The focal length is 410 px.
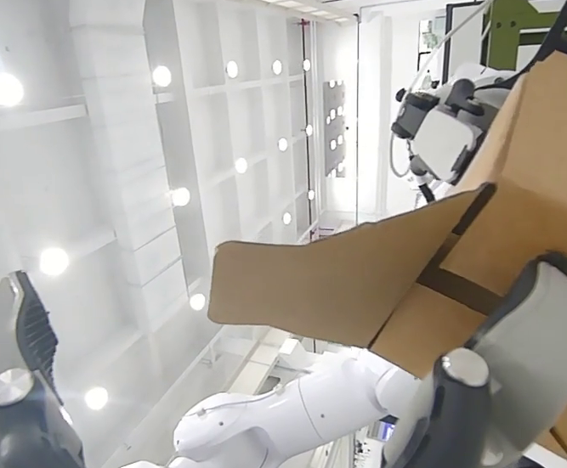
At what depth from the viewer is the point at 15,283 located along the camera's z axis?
0.318ft

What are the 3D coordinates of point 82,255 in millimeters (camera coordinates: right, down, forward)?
(-2291, 215, 4405)

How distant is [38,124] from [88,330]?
2311 millimetres

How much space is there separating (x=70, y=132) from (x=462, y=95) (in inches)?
191.83

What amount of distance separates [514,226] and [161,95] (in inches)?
214.29

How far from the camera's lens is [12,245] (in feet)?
12.731

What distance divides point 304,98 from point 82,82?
3.789m

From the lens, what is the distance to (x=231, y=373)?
5.815 meters

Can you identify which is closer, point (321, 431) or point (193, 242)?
point (321, 431)

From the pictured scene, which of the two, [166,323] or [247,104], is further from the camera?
[247,104]

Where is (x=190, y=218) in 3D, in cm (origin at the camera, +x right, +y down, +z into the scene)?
(-125.9, -23.5, 531.2)

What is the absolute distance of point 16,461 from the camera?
0.061 m

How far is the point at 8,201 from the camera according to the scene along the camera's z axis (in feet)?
12.552

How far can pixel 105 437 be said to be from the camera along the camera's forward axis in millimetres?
4531

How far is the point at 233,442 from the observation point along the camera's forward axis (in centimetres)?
52.7

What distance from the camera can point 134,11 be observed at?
446.6cm

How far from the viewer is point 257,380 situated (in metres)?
5.827

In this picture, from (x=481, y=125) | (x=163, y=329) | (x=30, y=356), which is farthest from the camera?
(x=163, y=329)

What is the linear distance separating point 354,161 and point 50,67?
4.569 m

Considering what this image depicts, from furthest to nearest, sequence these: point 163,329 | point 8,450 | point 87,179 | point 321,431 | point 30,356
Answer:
1. point 163,329
2. point 87,179
3. point 321,431
4. point 30,356
5. point 8,450

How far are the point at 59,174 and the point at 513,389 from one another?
488.1cm

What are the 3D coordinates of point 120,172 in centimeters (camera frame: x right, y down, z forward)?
(-186.7, -71.7, 446.7)

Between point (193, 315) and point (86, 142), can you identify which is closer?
point (86, 142)
